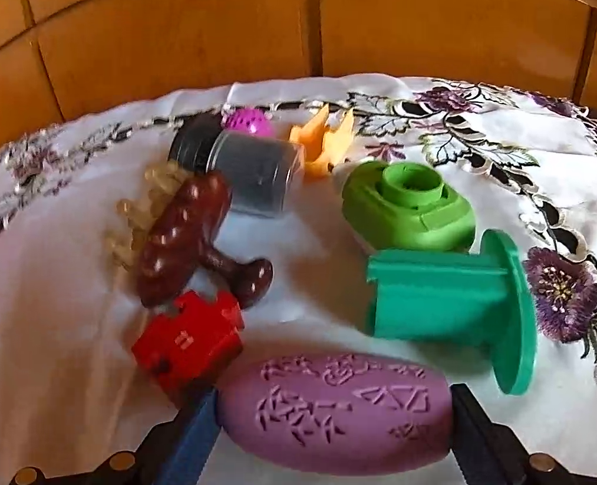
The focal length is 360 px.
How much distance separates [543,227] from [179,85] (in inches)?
17.47

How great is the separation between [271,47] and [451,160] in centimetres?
28.9

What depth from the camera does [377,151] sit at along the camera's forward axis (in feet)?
0.804

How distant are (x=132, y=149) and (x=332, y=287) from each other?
0.226 meters

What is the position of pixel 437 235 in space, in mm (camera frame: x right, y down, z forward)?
(56, -4, 139)

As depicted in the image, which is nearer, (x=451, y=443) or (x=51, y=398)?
(x=451, y=443)

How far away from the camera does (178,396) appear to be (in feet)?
0.385

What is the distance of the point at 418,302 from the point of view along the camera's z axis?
117mm

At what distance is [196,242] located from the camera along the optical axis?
5.18 inches

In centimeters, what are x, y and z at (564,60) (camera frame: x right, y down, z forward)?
(36.0, -27.5, 36.1)

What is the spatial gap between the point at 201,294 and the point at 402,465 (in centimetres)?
11.4

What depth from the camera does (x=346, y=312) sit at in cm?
15.0

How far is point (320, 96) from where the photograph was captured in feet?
1.073

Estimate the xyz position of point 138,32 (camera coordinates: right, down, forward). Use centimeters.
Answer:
(-20.8, -27.6, 37.7)

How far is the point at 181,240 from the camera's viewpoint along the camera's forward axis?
0.411 feet

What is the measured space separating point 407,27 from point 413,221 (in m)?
0.357

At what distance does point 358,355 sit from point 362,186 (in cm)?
8.3

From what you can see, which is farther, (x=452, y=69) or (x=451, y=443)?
(x=452, y=69)

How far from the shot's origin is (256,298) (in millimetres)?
149

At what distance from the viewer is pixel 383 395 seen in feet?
0.302

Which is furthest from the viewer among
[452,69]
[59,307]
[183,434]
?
[452,69]

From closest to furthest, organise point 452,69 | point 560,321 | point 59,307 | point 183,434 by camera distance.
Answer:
point 183,434 → point 560,321 → point 59,307 → point 452,69

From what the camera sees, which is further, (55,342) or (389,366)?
(55,342)
